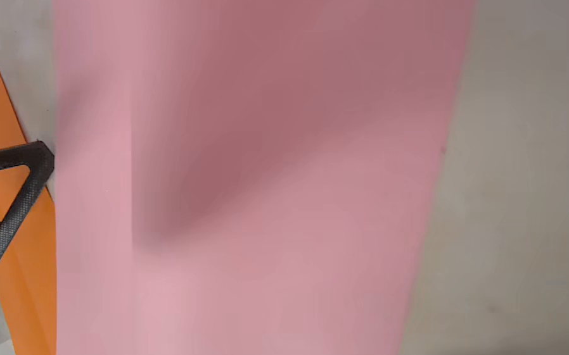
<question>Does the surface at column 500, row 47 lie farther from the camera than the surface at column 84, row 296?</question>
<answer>no</answer>
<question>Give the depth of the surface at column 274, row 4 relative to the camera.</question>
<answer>Estimated at 10.1 cm.</answer>
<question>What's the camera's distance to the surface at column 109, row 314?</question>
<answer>About 18.2 cm.</answer>
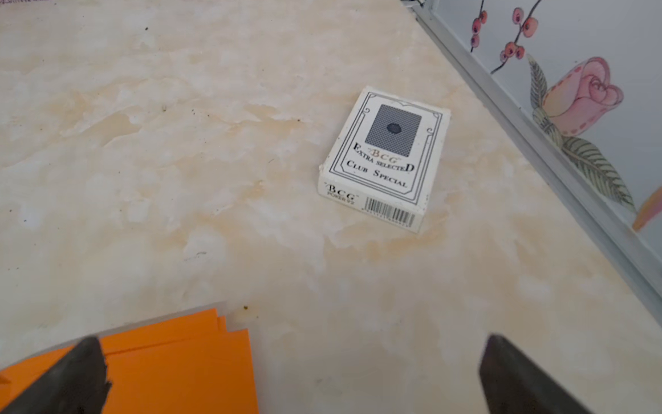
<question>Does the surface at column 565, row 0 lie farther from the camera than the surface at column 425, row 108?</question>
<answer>yes</answer>
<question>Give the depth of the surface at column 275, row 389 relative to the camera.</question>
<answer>Estimated at 18.6 cm.</answer>
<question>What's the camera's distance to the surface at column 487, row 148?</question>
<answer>About 28.9 cm.</answer>
